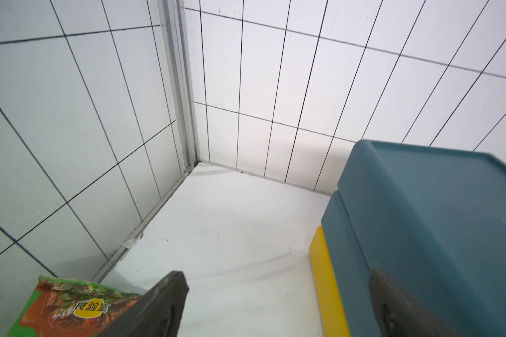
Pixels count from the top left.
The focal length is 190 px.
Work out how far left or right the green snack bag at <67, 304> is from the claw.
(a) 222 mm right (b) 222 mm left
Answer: (b) 222 mm left
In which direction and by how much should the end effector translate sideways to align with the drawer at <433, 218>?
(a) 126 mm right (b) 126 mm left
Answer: (a) 126 mm right
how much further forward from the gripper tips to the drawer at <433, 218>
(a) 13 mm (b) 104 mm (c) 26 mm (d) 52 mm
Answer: (d) 52 mm
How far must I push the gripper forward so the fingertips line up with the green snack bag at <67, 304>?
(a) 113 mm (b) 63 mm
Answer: (b) 63 mm
